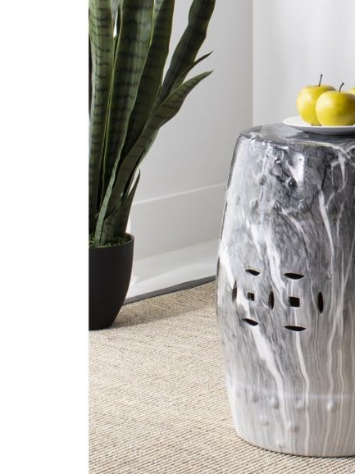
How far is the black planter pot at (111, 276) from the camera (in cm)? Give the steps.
Edges: (110, 244), (110, 326)
Real span ≈ 13.2 cm
Apparent span = 326 - 244 = 82 px
Focal length ≈ 2290 px
Distance = focal length × real span / apparent span = 2290 × 13.2 / 82 = 368.6 cm
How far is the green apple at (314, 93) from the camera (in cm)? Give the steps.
Edges: (323, 76), (304, 122)
Real span ≈ 6.7 cm
Apparent span = √((323 - 304)² + (122 - 76)²) = 50 px
Distance = focal length × real span / apparent span = 2290 × 6.7 / 50 = 306.9 cm
